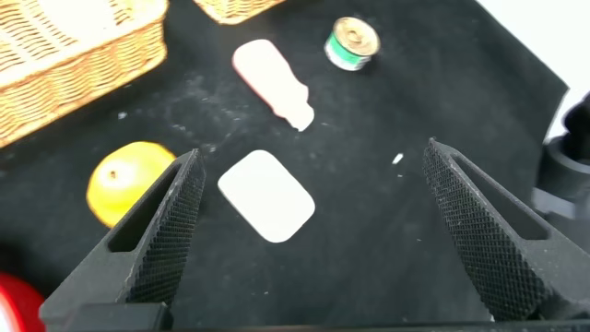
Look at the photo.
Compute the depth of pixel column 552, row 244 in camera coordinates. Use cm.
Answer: approximately 7.6 centimetres
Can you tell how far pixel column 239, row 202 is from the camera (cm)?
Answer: approximately 28.6 centimetres
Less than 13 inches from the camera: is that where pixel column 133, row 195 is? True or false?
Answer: true
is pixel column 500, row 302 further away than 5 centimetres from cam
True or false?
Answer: true
